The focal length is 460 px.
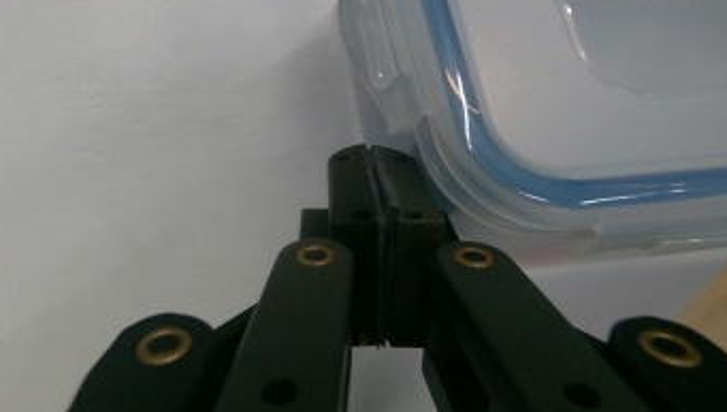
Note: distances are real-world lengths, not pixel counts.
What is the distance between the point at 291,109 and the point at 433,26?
0.068 m

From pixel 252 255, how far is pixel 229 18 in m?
0.086

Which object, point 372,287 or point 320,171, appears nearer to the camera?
point 372,287

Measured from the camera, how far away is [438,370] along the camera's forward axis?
7.9 centimetres

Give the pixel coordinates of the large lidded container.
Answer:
(578, 77)

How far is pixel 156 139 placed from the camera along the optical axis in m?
0.134

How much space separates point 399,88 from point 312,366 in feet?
0.208

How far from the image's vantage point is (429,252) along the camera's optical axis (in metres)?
0.083

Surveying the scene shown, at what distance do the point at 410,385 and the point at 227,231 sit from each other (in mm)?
63

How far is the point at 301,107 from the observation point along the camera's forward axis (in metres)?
0.147

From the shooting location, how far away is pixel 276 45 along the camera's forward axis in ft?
0.509

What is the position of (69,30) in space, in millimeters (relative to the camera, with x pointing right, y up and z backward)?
(-96, 57, -143)

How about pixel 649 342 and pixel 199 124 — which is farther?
pixel 199 124

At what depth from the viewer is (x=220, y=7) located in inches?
6.20

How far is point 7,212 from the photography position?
4.63 inches

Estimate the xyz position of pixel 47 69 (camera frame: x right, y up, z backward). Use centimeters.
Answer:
(-9.8, 4.2, -13.6)

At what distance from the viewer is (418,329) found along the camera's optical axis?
0.278 ft

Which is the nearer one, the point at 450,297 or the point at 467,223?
the point at 450,297
